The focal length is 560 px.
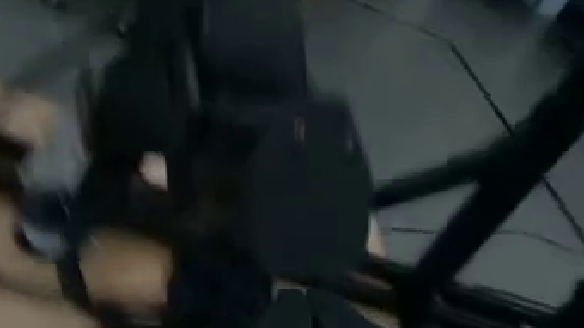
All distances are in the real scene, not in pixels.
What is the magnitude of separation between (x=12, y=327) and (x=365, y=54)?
11.793 feet

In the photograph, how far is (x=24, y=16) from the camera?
7.621ft

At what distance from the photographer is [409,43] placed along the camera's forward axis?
448.6 centimetres

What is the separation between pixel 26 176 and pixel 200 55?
1.133 ft

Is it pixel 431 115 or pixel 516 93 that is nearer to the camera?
pixel 431 115

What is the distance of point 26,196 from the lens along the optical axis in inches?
20.32

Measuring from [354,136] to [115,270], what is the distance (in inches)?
14.16

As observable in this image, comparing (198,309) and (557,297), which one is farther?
(557,297)

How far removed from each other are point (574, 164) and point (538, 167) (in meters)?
3.670

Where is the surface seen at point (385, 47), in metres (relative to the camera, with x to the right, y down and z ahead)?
(0.664, -0.831, 4.151)

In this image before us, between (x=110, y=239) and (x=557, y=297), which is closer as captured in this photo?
(x=110, y=239)

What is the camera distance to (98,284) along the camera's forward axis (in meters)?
0.497

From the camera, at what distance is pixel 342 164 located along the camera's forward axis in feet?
0.767

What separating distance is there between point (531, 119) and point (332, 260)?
36.0cm

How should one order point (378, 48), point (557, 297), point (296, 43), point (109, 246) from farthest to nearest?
point (378, 48) > point (557, 297) > point (109, 246) > point (296, 43)

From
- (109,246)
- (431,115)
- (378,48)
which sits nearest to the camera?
(109,246)

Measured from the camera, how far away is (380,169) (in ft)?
8.538

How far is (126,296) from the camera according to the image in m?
0.500

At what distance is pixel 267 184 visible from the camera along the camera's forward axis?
216 millimetres

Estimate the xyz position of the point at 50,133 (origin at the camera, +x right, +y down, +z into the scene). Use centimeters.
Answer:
(-27.6, -3.5, 62.2)

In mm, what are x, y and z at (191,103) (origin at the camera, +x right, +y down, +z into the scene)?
(-49, -28, 268)

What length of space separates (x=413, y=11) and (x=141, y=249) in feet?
16.022

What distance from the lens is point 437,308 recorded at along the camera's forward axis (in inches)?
25.20
